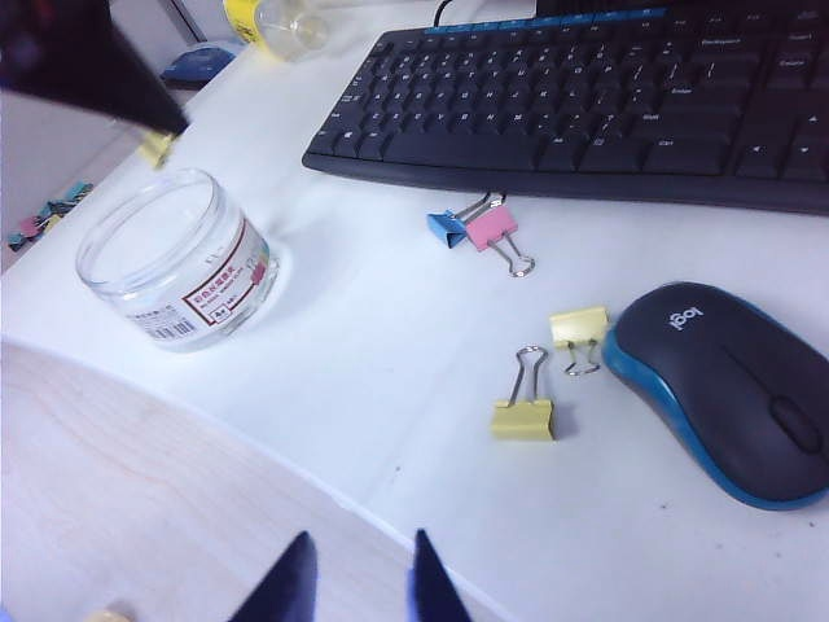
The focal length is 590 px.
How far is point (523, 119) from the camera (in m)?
0.35
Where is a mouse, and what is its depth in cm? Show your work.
Position in the image: (738, 388)
Endpoints: (683, 443), (793, 333)
Apparent span = sqrt((793 - 683)^2 + (443 - 333)^2) = 156 px
Real span: about 5.5 cm
Depth = focal length * real span / apparent span = 590 * 5.5 / 156 = 20.8 cm
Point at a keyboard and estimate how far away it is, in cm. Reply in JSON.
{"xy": [694, 103], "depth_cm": 30.7}
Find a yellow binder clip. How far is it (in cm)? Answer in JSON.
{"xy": [516, 420], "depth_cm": 25.0}
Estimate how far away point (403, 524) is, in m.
0.25
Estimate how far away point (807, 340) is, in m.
0.24
